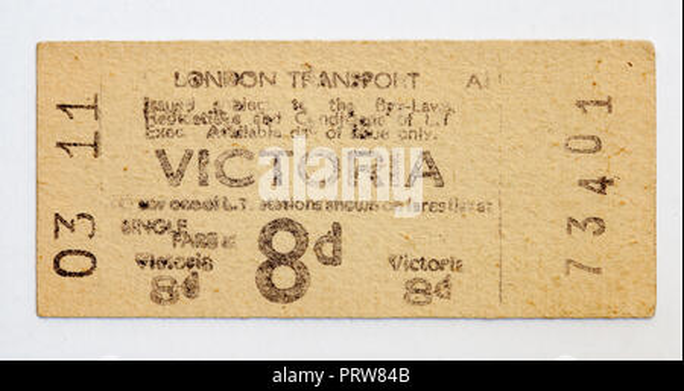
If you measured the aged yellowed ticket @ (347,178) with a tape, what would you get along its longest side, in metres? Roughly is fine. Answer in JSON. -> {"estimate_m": 0.06}
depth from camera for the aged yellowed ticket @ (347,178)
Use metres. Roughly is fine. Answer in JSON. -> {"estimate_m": 0.05}
